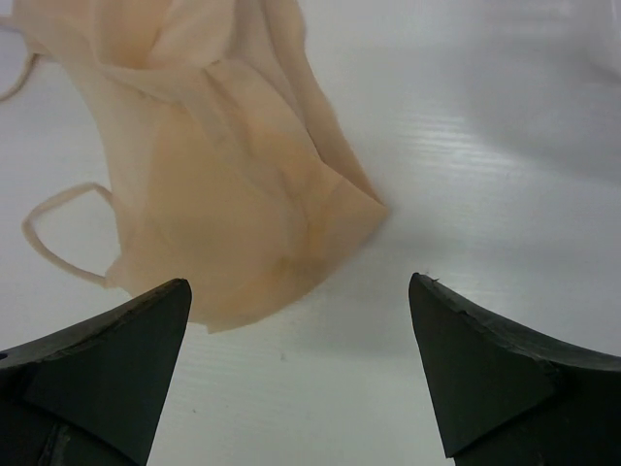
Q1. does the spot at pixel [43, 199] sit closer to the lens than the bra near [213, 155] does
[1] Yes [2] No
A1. [2]

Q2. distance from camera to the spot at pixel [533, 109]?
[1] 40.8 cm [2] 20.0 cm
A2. [2]

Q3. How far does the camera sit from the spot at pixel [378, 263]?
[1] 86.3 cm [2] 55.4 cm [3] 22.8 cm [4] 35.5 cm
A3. [3]

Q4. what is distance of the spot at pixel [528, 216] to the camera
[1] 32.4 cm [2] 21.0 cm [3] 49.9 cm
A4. [2]

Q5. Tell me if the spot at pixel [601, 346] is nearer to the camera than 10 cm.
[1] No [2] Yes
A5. [1]

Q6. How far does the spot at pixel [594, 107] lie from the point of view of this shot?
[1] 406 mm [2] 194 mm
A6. [2]

